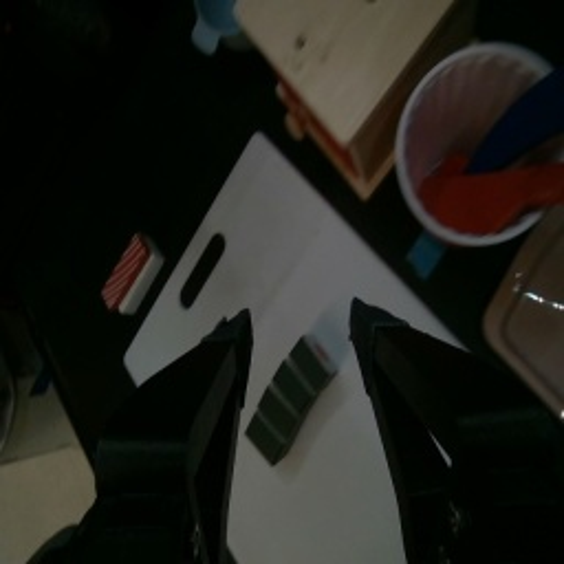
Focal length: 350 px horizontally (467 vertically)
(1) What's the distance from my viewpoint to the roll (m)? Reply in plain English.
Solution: The range from the camera to the roll is 0.306 m.
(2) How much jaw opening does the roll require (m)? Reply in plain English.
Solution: The width across the roll works out to 0.041 m.
